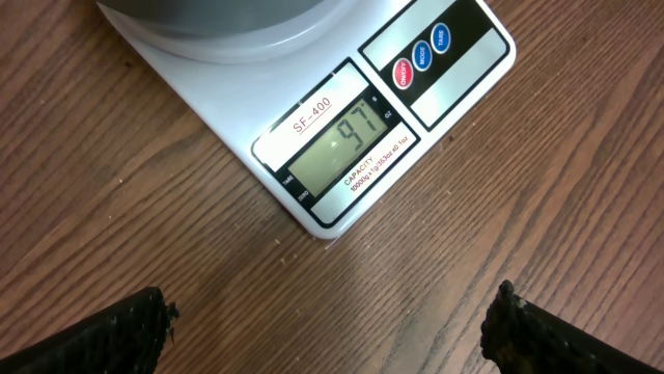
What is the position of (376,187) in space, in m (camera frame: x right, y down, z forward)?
(0.021, 0.000, 0.170)

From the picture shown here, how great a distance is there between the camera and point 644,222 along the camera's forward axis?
0.196m

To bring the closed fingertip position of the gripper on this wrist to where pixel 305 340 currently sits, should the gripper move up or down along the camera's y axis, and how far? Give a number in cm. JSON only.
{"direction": "down", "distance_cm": 4.6}

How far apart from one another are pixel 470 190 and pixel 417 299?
67 mm

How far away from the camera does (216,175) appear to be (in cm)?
17.9

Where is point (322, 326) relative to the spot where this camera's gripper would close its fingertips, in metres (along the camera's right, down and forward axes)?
(-0.005, 0.039, 0.082)

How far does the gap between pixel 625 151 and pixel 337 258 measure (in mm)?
183

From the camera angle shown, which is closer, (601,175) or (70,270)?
(70,270)

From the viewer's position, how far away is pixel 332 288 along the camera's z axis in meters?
0.179

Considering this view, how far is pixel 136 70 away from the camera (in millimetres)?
179

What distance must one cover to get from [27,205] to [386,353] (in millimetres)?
200

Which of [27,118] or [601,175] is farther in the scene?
[601,175]

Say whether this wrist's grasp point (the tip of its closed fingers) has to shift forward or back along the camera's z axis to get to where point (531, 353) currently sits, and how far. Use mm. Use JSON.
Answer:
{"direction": "back", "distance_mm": 17}

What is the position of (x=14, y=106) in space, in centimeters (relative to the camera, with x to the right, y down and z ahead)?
(-16.6, -4.2, 17.3)

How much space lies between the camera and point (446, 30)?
175mm

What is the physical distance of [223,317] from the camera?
17.3 cm

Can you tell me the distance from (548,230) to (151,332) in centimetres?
20.0

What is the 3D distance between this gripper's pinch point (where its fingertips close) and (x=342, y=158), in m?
0.087

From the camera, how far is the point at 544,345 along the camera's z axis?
0.074 metres

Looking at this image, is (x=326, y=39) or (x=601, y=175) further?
(x=601, y=175)

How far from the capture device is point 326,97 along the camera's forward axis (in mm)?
166

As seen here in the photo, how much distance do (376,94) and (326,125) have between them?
0.099 ft

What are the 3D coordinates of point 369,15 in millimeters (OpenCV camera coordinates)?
(18, -87, 168)

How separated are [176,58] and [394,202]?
0.131 m

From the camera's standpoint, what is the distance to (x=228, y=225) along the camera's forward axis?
0.177 meters
